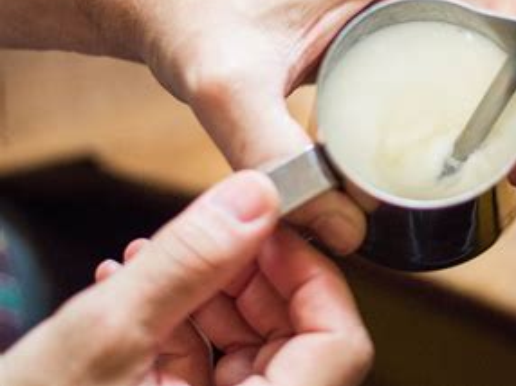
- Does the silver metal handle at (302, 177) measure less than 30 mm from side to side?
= yes
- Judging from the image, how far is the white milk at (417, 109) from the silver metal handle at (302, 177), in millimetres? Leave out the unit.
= 56
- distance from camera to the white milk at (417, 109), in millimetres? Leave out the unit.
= 576
